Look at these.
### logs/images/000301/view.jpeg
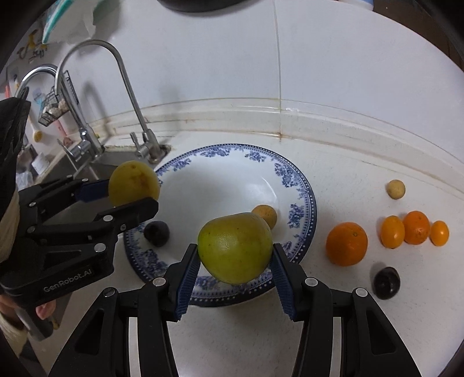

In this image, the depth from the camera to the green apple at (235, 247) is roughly 92 millimeters.
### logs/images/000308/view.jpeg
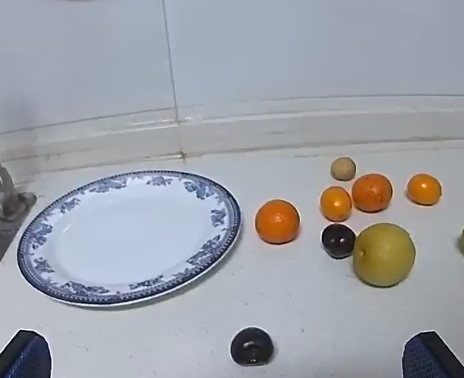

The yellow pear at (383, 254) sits 305 millimeters from the camera.
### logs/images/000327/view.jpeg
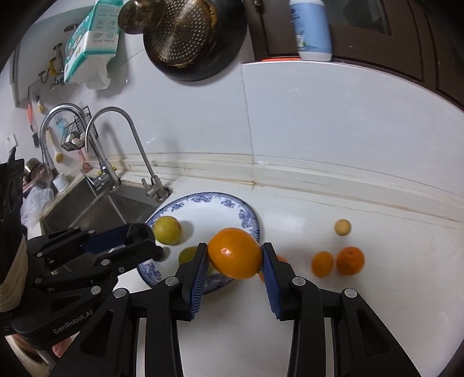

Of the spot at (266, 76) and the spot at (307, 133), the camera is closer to the spot at (266, 76).
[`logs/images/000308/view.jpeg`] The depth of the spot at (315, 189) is 462 millimeters.
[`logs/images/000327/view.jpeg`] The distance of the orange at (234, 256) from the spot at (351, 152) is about 285 millimeters.
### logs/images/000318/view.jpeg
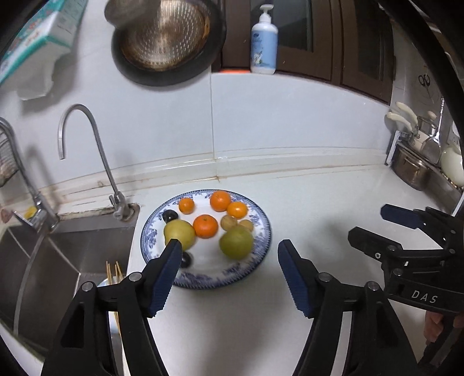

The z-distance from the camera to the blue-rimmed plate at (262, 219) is 303 millimeters.
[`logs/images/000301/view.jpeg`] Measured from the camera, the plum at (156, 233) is 162 millimeters away.
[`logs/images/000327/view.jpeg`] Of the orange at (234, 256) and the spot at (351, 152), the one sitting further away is the spot at (351, 152).
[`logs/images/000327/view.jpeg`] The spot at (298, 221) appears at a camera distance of 287 millimeters.
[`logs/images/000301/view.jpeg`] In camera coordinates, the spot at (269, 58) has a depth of 200 millimeters.
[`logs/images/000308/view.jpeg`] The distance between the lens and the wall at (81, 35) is 482 millimeters.
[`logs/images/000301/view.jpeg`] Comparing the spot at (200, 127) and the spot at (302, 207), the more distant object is the spot at (200, 127).
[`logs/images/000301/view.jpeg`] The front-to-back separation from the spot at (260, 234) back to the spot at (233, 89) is 163 millimeters.
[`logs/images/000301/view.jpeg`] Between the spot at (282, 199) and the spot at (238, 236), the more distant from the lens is the spot at (282, 199).
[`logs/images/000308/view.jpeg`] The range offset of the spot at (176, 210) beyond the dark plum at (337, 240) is 84 millimeters.
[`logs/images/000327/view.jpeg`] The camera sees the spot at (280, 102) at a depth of 263 millimeters.
